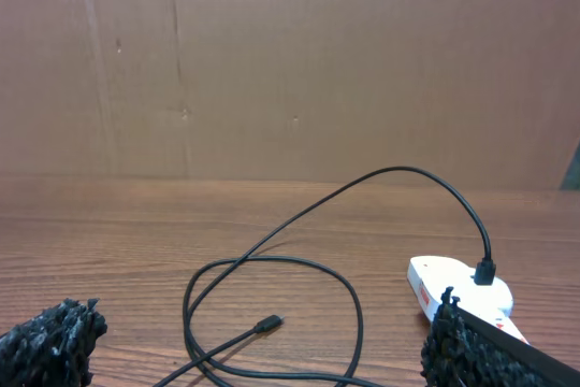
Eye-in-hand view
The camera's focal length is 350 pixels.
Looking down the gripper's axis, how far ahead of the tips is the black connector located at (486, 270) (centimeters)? It's 16.5 centimeters.
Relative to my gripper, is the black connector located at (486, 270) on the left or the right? The answer is right.
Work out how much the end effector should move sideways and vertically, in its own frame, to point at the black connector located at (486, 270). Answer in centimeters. Shift 18.4 centimeters right and 10.8 centimeters down.
